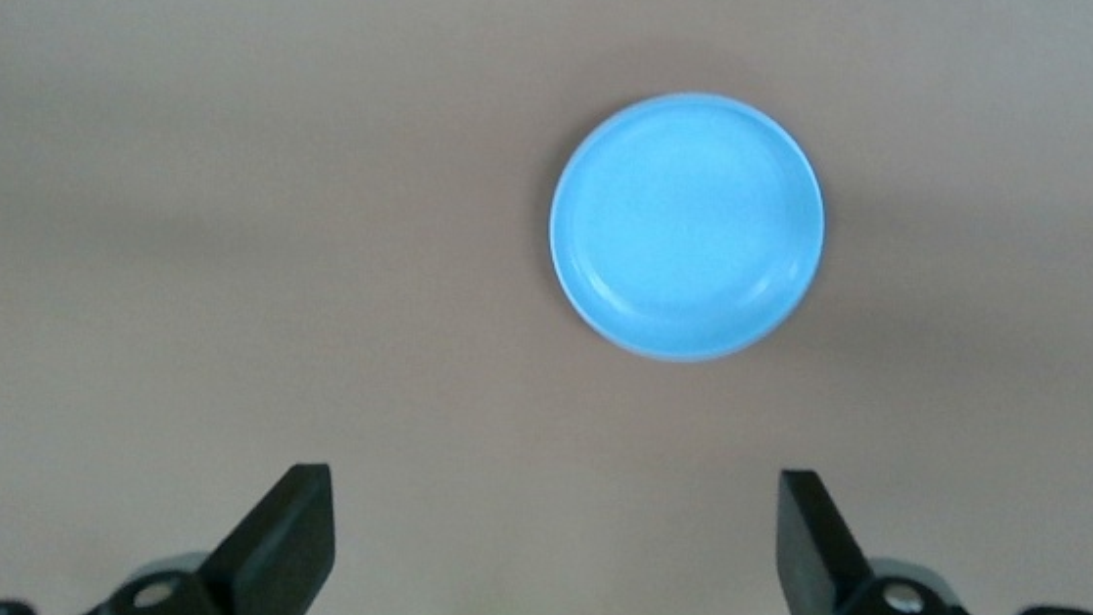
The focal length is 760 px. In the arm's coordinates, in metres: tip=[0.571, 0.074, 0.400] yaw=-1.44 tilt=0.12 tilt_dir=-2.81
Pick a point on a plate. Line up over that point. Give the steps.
Plate: at (684, 224)
Going straight down, the gripper lands at: (579, 163)
Gap right in the image ≈ 0.078 m
Gap up in the image ≈ -0.050 m
Image right, in the arm's axes = (cos(yaw), sin(yaw)) = (cos(-1.44), sin(-1.44)) = (0.130, -0.991)
Image up, in the arm's axes = (-sin(yaw), cos(yaw)) = (0.991, 0.130)
Move = gap right · image right + gap up · image up = 0.078 · (0.130, -0.991) + (-0.050) · (0.991, 0.130) = (-0.039, -0.084) m
Goal = tip + move = (0.571, 0.074) + (-0.039, -0.084) = (0.532, -0.010) m
Distance to move = √((-0.039)² + (-0.084)²) = 0.093 m
Lined up to begin with (within 0.02 m)? 0.093 ≥ 0.02, so no
